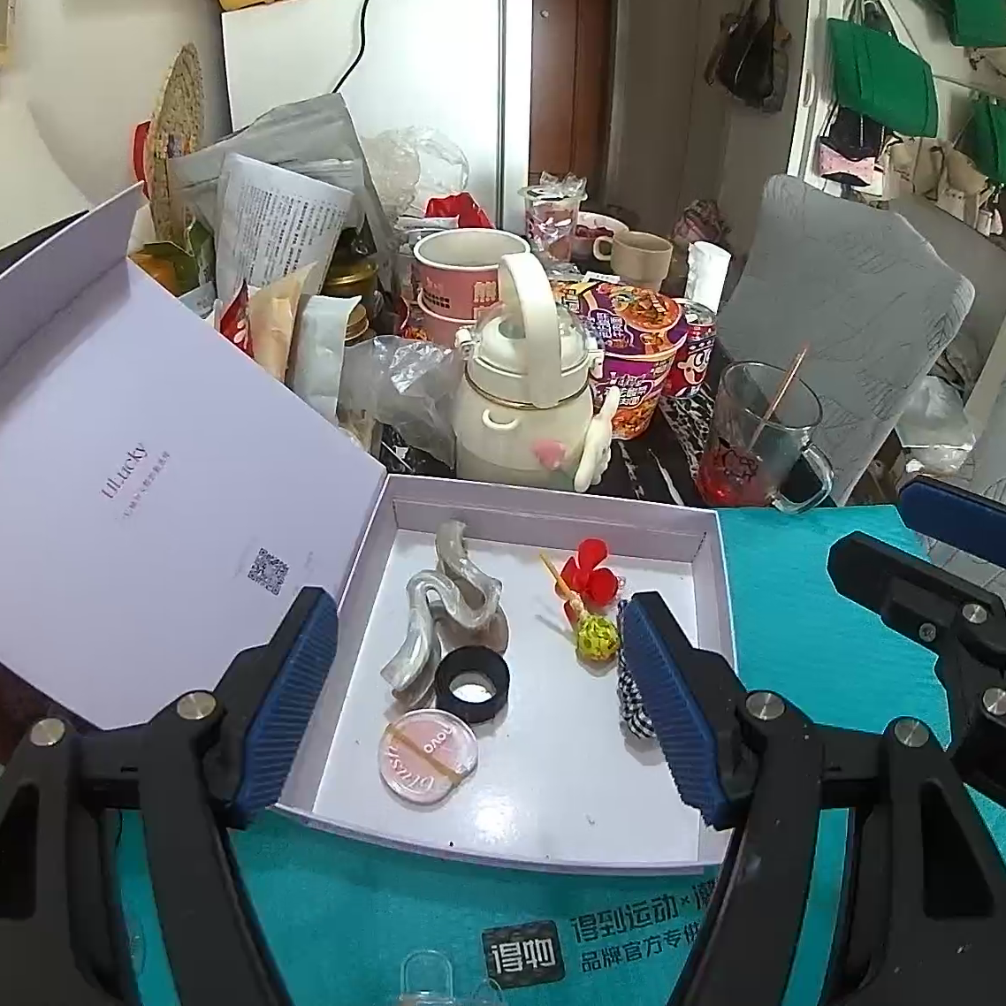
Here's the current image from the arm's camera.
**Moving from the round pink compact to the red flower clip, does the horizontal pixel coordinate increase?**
yes

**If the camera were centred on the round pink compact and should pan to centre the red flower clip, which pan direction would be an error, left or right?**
left

